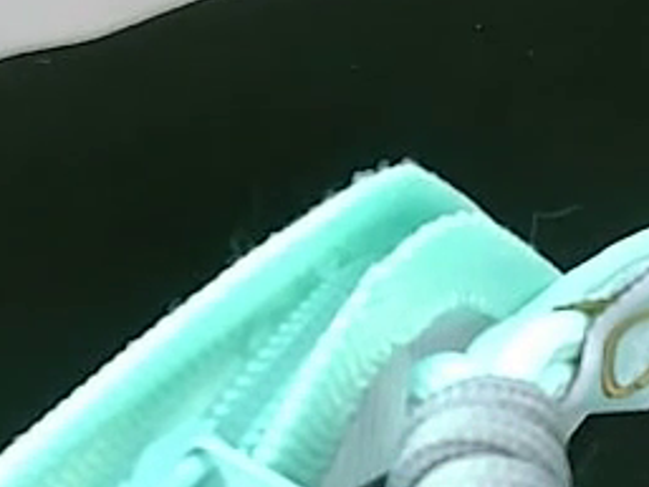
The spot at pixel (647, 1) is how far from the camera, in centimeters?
34.0
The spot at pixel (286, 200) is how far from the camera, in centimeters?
39.0
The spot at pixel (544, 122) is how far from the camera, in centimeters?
34.5
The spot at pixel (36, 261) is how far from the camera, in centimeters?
44.5
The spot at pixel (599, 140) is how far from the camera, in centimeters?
33.2
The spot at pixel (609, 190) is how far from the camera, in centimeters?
32.5
